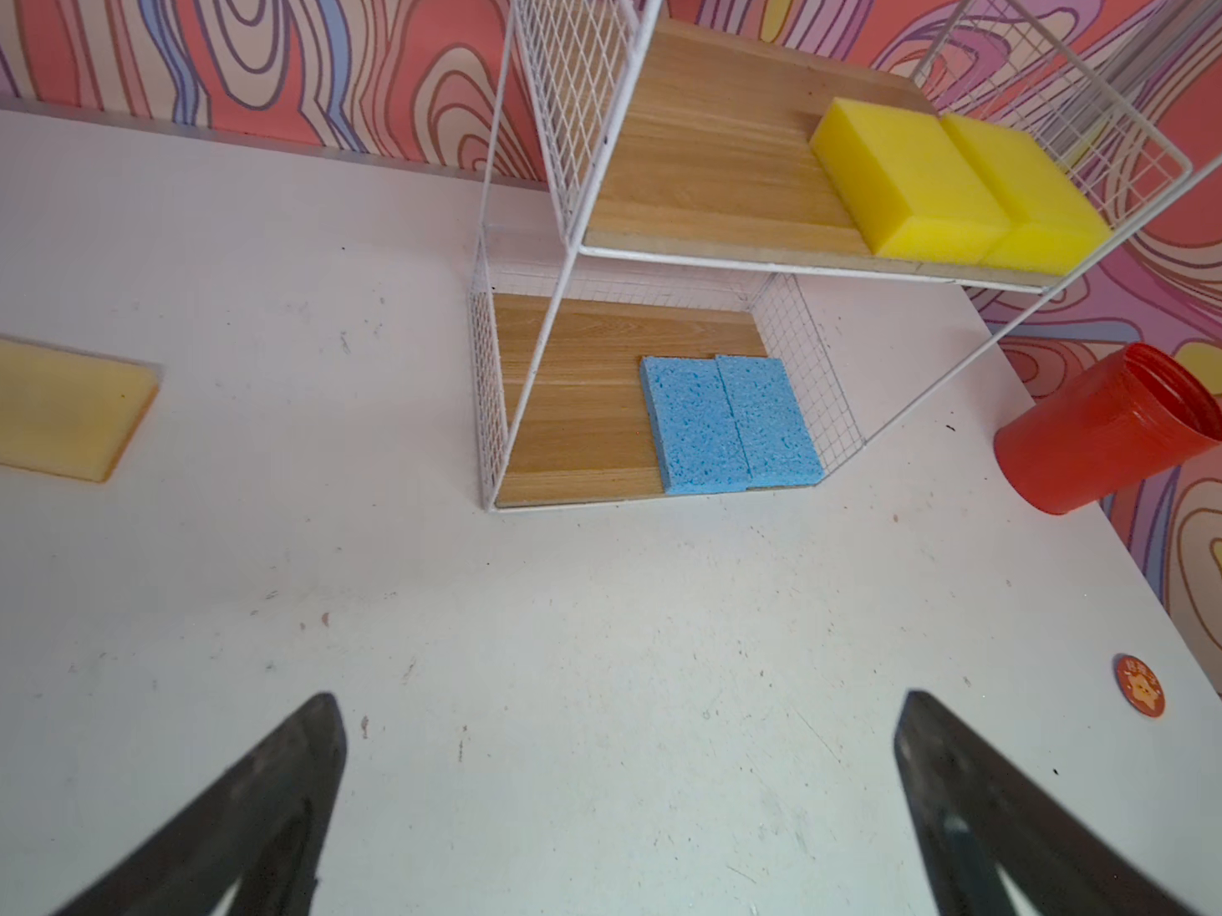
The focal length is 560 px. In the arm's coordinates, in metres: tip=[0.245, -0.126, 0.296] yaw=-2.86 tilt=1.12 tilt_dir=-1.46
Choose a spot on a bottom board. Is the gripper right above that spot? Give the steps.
Bottom board: at (582, 451)
Spot straight below the gripper: (440, 814)
Offset right in the image ~ 0.069 m
Offset up in the image ~ 0.224 m
Image right, in the arm's axes = (cos(yaw), sin(yaw)) = (cos(-2.86), sin(-2.86)) = (-0.961, -0.278)
Image up, in the arm's axes = (-sin(yaw), cos(yaw)) = (0.278, -0.961)
Move = offset right * image right + offset up * image up = 0.069 * (-0.961, -0.278) + 0.224 * (0.278, -0.961) = (-0.004, -0.234) m
Goal = tip + move = (0.245, -0.126) + (-0.004, -0.234) = (0.241, -0.360) m
Length of the move = sqrt((-0.004)**2 + (-0.234)**2) = 0.234 m
Lined up (within 0.02 m)? 0.234 >= 0.02, so no
